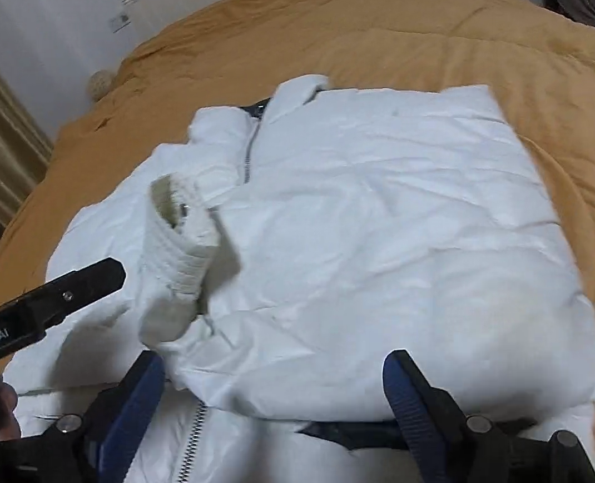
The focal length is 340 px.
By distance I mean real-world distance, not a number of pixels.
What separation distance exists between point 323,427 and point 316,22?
38.81 inches

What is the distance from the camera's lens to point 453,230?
191 mm

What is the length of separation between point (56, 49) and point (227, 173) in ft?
5.869

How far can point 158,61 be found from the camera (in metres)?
1.164

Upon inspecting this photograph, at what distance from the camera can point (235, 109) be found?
0.438 metres

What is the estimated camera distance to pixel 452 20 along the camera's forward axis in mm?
594

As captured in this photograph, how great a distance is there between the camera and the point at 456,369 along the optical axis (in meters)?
0.135

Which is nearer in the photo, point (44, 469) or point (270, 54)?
point (44, 469)

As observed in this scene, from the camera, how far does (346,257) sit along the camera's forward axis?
0.212 meters

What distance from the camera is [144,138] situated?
26.74 inches

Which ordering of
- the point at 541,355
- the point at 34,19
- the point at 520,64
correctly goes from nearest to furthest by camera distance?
the point at 541,355 → the point at 520,64 → the point at 34,19

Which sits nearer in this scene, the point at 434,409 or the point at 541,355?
the point at 434,409

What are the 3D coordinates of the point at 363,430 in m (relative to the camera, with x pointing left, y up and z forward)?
(-0.034, -0.090, 0.145)

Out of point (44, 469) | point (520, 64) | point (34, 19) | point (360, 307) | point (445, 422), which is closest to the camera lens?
point (44, 469)

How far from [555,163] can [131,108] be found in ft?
3.464

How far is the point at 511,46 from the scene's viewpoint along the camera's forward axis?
444 mm

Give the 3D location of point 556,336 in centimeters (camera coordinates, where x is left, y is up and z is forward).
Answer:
(-12.3, -4.1, 12.2)

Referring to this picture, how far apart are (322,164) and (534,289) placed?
0.193 meters

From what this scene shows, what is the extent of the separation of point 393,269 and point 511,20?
740mm

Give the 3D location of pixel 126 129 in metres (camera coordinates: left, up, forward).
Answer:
(0.438, 0.299, 0.780)

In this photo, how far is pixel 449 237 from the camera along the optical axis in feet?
0.622

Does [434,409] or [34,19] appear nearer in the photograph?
[434,409]

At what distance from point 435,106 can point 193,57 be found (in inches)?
42.78
